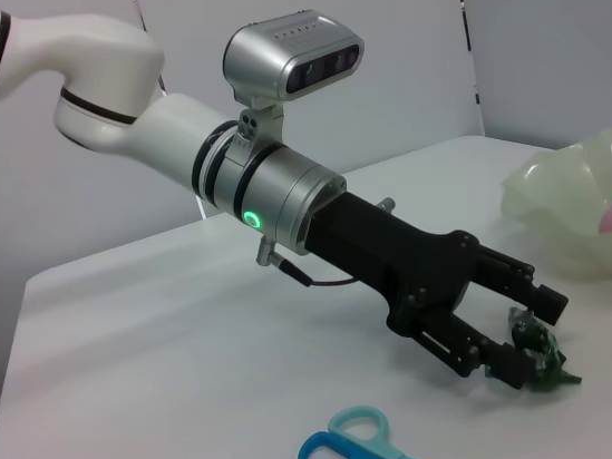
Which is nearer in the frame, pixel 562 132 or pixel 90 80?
pixel 90 80

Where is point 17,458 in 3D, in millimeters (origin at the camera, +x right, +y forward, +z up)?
(-178, 429, -141)

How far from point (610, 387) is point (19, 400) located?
39.9cm

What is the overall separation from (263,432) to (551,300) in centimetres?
18.1

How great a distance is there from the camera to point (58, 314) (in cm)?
65.3

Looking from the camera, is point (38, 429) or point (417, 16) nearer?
point (38, 429)

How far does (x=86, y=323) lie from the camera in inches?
24.19

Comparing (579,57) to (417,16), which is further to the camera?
(417,16)

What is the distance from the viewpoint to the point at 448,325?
355 millimetres

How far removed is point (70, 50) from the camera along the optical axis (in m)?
0.415

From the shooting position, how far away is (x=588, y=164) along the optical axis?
55.7 centimetres

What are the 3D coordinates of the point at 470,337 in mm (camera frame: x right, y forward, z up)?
(86, 349, -56)

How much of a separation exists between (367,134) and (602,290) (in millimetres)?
494

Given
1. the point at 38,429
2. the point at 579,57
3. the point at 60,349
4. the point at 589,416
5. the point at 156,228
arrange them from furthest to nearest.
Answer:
the point at 156,228
the point at 579,57
the point at 60,349
the point at 38,429
the point at 589,416

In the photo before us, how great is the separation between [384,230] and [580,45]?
423mm

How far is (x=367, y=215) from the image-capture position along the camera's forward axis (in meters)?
0.397

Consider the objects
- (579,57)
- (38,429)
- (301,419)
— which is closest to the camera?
(301,419)

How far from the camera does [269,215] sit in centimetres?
40.3

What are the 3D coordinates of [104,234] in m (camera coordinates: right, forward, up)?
(-0.245, 0.836, -0.006)

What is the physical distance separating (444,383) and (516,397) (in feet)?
0.143

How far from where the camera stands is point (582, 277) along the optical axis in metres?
0.470

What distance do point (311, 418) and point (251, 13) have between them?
566mm

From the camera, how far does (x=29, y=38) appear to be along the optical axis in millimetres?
406
